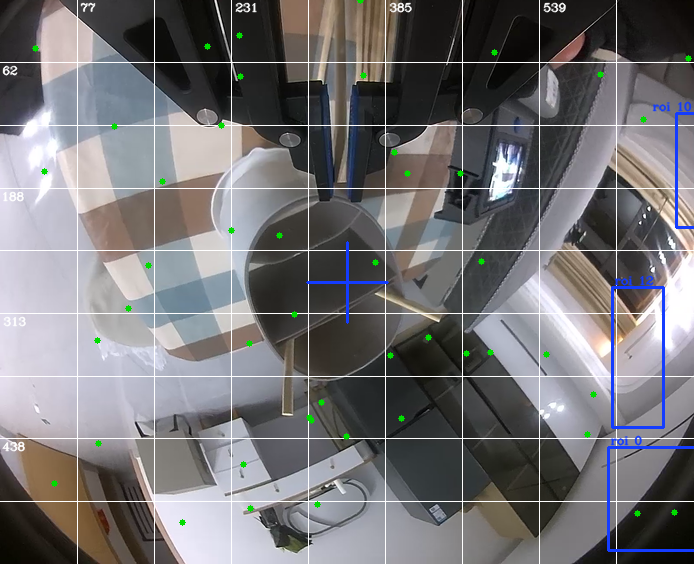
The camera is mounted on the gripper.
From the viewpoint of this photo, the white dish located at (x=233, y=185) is twenty centimetres away.
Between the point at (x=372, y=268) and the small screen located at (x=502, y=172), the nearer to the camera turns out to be the small screen located at (x=502, y=172).
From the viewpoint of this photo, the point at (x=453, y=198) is sixteen centimetres away.
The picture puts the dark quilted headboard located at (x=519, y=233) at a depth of seventy-six centimetres.
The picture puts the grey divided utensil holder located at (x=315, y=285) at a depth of twenty centimetres.
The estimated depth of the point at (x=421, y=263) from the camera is fifty-six centimetres.
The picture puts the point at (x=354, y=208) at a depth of eighteen centimetres.
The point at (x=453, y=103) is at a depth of six centimetres.
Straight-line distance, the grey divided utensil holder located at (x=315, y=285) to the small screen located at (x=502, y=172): sixteen centimetres.
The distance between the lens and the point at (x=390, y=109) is seven centimetres.
